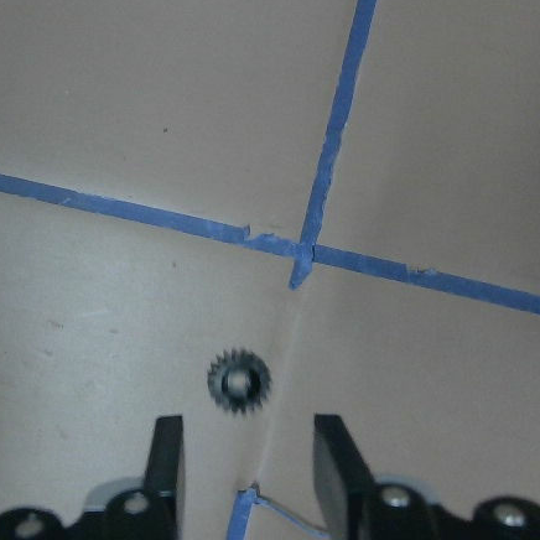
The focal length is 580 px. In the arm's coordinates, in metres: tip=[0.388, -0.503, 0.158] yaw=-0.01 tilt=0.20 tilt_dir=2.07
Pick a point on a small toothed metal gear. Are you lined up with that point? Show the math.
Small toothed metal gear: at (240, 382)
Spot straight below the gripper: (256, 362)
Offset right in the image: about -0.010 m
Offset up in the image: about -0.011 m
Image right, in the arm's axes = (cos(yaw), sin(yaw)) = (cos(-0.01), sin(-0.01)) = (1.000, -0.010)
Image up, in the arm's axes = (-sin(yaw), cos(yaw)) = (0.010, 1.000)
Move = offset right * image right + offset up * image up = -0.010 * (1.000, -0.010) + (-0.011) * (0.010, 1.000) = (-0.010, -0.011) m
Goal = tip + move = (0.388, -0.503) + (-0.010, -0.011) = (0.378, -0.514) m
Length of the move = sqrt((-0.010)^2 + (-0.011)^2) = 0.015 m
Lined up (within 0.02 m)? 0.015 < 0.02, so yes
